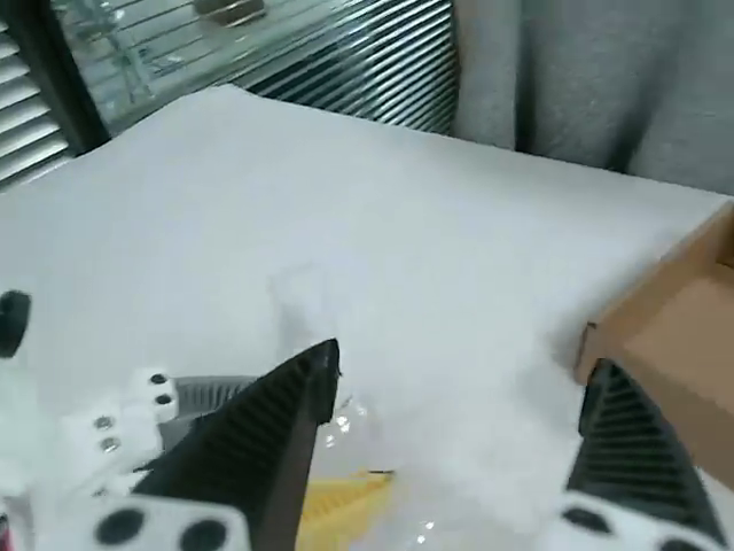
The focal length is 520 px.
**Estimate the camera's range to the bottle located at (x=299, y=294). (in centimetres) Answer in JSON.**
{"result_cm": 38.7}

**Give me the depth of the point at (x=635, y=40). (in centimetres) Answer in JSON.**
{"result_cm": 39.2}

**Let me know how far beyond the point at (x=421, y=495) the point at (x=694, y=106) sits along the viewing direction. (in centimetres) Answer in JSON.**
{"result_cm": 11.7}

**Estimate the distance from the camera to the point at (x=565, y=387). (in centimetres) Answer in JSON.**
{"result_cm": 30.5}

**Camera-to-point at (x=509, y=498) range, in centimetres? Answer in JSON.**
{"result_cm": 26.3}

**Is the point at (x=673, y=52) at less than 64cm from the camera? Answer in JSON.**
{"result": true}

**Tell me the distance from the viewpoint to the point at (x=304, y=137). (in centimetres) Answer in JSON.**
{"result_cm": 56.3}

